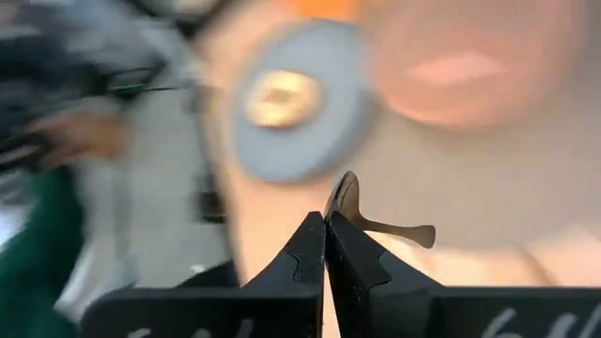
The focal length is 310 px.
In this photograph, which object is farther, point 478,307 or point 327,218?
point 327,218

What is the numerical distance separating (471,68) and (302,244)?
35.1 centimetres

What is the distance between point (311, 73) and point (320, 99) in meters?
0.053

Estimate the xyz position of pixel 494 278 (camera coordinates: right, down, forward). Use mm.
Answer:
(184, 101, 282)

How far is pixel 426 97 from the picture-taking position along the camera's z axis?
35.8cm

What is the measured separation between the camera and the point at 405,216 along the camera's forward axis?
1.109 ft

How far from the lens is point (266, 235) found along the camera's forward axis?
1.438 ft

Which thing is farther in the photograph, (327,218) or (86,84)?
(86,84)

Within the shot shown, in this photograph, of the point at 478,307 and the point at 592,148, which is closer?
the point at 478,307

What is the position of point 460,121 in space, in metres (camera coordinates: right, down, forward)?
(0.175, -0.053, 0.324)

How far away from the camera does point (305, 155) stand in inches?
17.14

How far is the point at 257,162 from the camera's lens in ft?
1.581

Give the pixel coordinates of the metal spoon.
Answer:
[394, 228]

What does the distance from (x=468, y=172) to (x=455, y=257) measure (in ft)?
0.290

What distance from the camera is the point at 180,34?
0.655 metres

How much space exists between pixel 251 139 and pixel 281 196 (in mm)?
121

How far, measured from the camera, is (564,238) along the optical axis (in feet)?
0.854

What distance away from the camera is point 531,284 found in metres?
0.266
